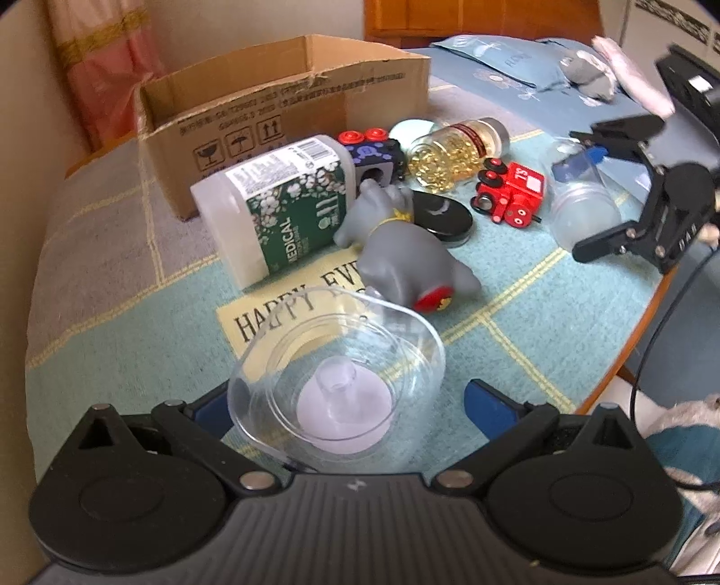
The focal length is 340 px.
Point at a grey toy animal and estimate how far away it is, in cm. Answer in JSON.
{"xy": [403, 265], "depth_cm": 14.2}
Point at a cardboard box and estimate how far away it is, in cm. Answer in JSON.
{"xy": [236, 106], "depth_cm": 18.4}
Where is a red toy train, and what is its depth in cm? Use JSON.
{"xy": [511, 190], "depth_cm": 20.4}
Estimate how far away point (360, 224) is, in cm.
17.0
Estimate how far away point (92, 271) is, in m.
0.20
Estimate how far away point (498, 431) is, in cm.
10.4
